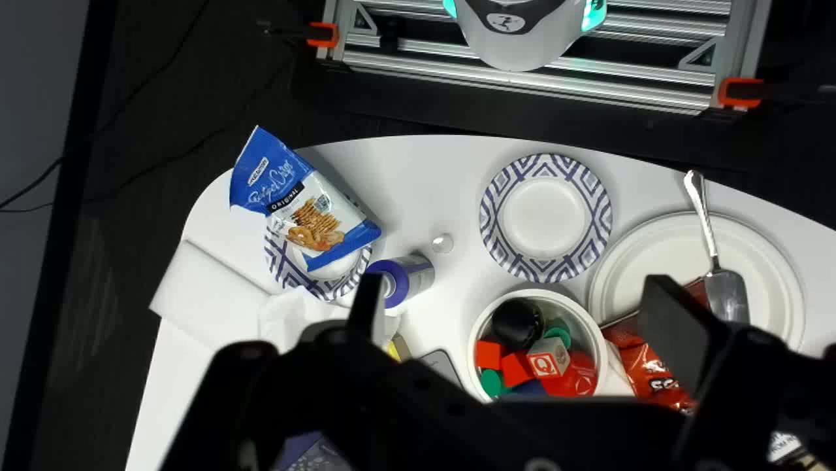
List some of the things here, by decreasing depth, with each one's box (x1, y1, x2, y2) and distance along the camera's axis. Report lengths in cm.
white paper napkin: [258, 287, 400, 353]; 66.7 cm
patterned paper plate: [265, 227, 372, 302]; 64.9 cm
blue pretzel chips bag: [229, 126, 381, 271]; 59.2 cm
patterned paper plate: [479, 154, 613, 283]; 58.5 cm
large white plate: [588, 213, 804, 349]; 55.3 cm
wooden toy block: [475, 341, 504, 370]; 54.2 cm
wooden toy block: [480, 370, 511, 398]; 54.0 cm
wooden toy block: [511, 379, 547, 396]; 53.8 cm
white bowl: [467, 289, 609, 402]; 53.7 cm
metal cake server: [684, 170, 750, 324]; 53.7 cm
black ball: [491, 298, 544, 352]; 52.0 cm
wooden toy block: [501, 352, 535, 388]; 51.9 cm
red snack bag: [602, 279, 709, 413]; 51.5 cm
red snack bag: [540, 350, 597, 398]; 50.9 cm
wooden toy block: [526, 337, 570, 379]; 49.2 cm

